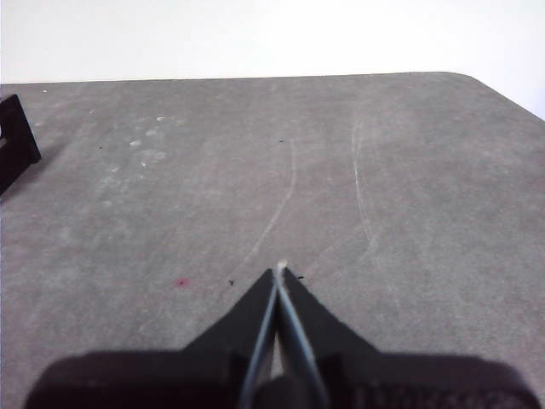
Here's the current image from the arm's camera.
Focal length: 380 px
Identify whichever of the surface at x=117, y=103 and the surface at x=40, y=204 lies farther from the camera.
When the surface at x=117, y=103 and the surface at x=40, y=204 are compared by camera distance, the farther is the surface at x=117, y=103.

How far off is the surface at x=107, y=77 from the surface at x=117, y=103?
As the crow flies, the surface at x=117, y=103 to the surface at x=107, y=77 is 132 millimetres.

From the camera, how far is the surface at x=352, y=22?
In camera coordinates, the surface at x=352, y=22 has a depth of 672 millimetres.

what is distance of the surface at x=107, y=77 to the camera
From the look of it, the surface at x=107, y=77 is 708 millimetres from the camera.

